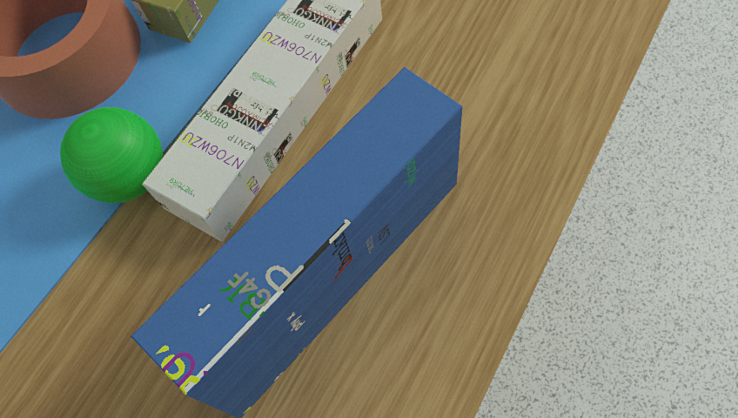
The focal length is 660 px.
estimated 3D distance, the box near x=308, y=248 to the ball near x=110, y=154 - 14 cm
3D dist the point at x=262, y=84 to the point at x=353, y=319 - 15 cm
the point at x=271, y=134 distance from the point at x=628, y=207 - 79 cm
